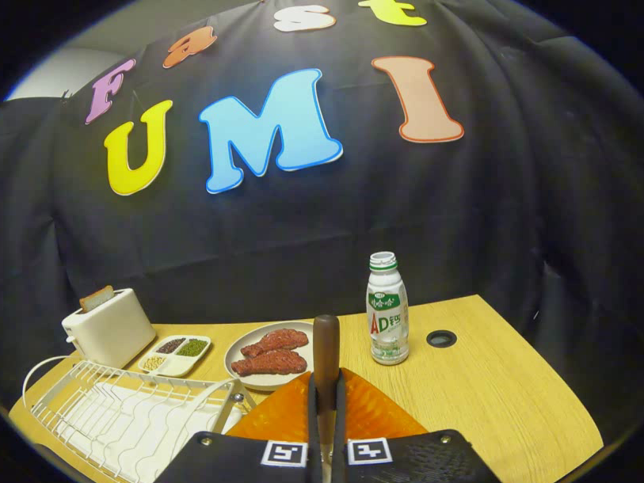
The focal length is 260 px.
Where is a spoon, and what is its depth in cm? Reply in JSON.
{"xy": [325, 353], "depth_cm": 11.7}
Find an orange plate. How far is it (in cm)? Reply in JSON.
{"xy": [367, 410], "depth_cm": 9.6}
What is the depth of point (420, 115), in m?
0.450
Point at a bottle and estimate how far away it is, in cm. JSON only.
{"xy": [388, 311], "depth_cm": 34.7}
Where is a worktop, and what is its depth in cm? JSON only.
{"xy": [509, 402], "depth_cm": 22.8}
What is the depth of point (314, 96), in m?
0.458
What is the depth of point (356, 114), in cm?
46.5
